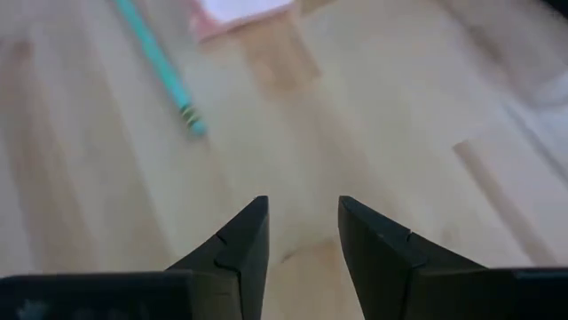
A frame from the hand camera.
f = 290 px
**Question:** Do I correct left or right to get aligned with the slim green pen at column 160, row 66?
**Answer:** left

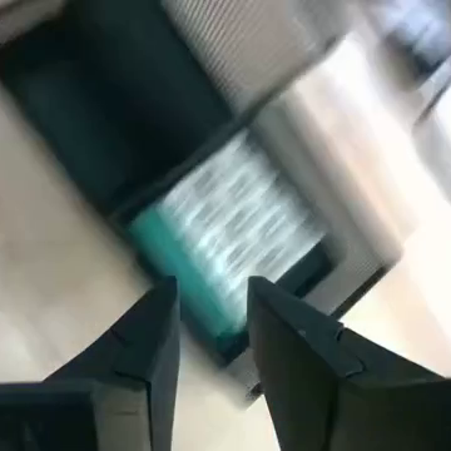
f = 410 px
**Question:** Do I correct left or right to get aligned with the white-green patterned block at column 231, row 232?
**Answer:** right

